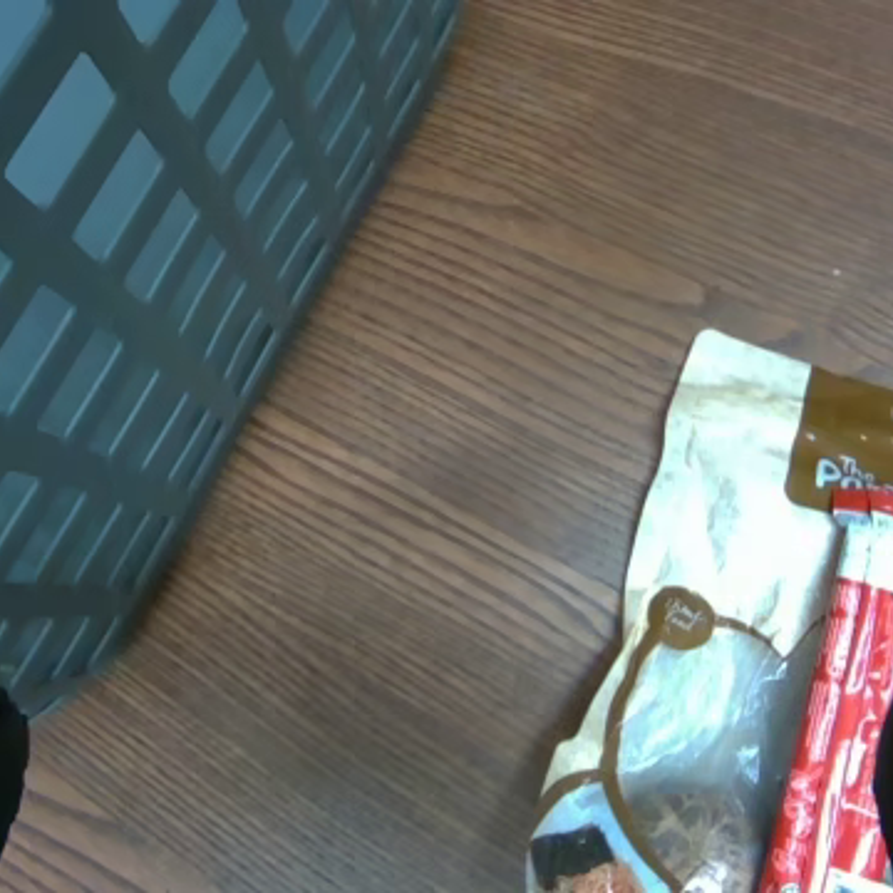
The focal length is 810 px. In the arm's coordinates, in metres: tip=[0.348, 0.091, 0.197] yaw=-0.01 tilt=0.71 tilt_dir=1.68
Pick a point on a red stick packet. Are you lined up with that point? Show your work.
Red stick packet: at (827, 847)
Where the gripper would land if it went straight down: (487, 684)
Error right in the image ≈ 0.100 m
Error up in the image ≈ -0.043 m
Image right, in the arm's axes = (cos(yaw), sin(yaw)) = (cos(-0.01), sin(-0.01)) = (1.000, -0.010)
Image up, in the arm's axes = (-sin(yaw), cos(yaw)) = (0.010, 1.000)
Move = error right · image right + error up · image up = 0.100 · (1.000, -0.010) + (-0.043) · (0.010, 1.000) = (0.100, -0.044) m
Goal = tip + move = (0.348, 0.091) + (0.100, -0.044) = (0.448, 0.047) m
Distance to move = √(0.100² + (-0.044)²) = 0.109 m
Lined up (within 0.02 m)? 0.109 ≥ 0.02, so no
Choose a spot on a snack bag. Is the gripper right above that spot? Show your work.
Snack bag: at (790, 435)
Where the gripper would land if it went straight down: (487, 684)
Error right in the image ≈ 0.110 m
Error up in the image ≈ 0.089 m
Image right, in the arm's axes = (cos(yaw), sin(yaw)) = (cos(-0.01), sin(-0.01)) = (1.000, -0.010)
Image up, in the arm's axes = (-sin(yaw), cos(yaw)) = (0.010, 1.000)
Move = error right · image right + error up · image up = 0.110 · (1.000, -0.010) + 0.089 · (0.010, 1.000) = (0.111, 0.088) m
Goal = tip + move = (0.348, 0.091) + (0.111, 0.088) = (0.459, 0.179) m
Distance to move = √(0.111² + 0.088²) = 0.142 m
Lined up (within 0.02 m)? 0.142 ≥ 0.02, so no
